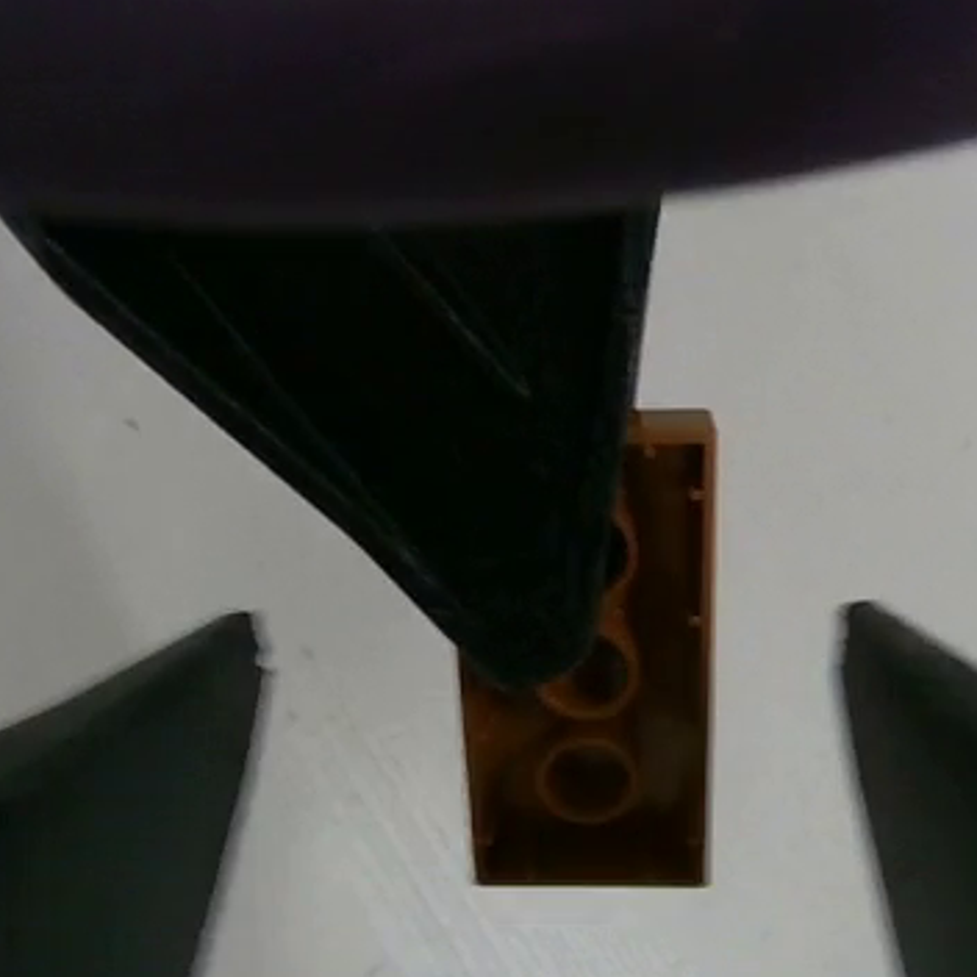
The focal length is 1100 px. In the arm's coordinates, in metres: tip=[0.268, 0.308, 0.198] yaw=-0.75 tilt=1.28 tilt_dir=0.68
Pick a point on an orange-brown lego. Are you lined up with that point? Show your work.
Orange-brown lego: at (587, 767)
Spot straight below the gripper: (550, 632)
Offset right in the image ≈ 0.008 m
Offset up in the image ≈ -0.017 m
Image right, in the arm's axes = (cos(yaw), sin(yaw)) = (cos(-0.75), sin(-0.75)) = (0.732, -0.682)
Image up, in the arm's axes = (-sin(yaw), cos(yaw)) = (0.682, 0.732)
Move = offset right × image right + offset up × image up = 0.008 × (0.732, -0.682) + (-0.017) × (0.682, 0.732) = (-0.006, -0.018) m
Goal = tip + move = (0.268, 0.308) + (-0.006, -0.018) = (0.262, 0.290) m
Distance to move = √((-0.006)² + (-0.018)²) = 0.019 m
Lined up (within 0.02 m)? 0.019 < 0.02, so yes
